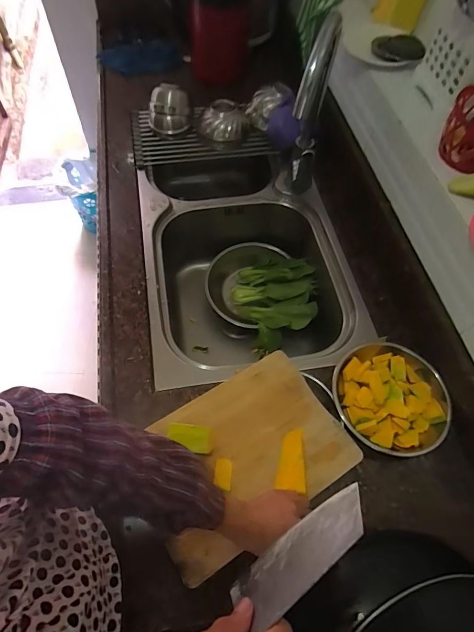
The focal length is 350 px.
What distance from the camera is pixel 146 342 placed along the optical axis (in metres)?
0.633

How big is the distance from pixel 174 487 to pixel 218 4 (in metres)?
1.088

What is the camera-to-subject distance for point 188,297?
0.909m

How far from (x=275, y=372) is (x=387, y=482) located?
9.38 inches

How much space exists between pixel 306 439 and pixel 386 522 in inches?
6.24

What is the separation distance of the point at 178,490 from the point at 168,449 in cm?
5.0

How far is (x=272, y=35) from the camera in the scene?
1026 millimetres

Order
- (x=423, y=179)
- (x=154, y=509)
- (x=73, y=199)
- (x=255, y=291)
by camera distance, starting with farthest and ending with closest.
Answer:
(x=73, y=199) > (x=255, y=291) > (x=423, y=179) > (x=154, y=509)

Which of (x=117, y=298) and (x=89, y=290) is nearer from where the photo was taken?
(x=117, y=298)

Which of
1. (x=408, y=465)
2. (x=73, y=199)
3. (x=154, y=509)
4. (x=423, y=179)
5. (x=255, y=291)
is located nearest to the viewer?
(x=154, y=509)

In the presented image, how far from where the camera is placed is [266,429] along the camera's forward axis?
55.4cm

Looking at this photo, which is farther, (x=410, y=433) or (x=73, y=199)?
(x=73, y=199)

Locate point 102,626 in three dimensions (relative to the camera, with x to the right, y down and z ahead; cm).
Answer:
(-14.4, 33.1, 34.6)

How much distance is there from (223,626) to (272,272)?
701 millimetres

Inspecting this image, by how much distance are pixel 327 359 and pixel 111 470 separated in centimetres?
43.3

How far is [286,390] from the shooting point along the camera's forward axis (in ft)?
1.942

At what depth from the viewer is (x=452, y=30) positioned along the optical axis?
0.614 meters

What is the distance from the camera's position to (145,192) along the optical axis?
817 millimetres

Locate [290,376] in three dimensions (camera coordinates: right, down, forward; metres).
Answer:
(0.089, 0.107, 0.605)

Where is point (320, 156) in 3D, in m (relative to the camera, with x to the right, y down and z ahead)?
(0.189, -0.367, 0.862)

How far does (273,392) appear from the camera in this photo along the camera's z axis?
588 mm

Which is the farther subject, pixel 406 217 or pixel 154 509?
pixel 406 217

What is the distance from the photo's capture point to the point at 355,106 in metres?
0.761
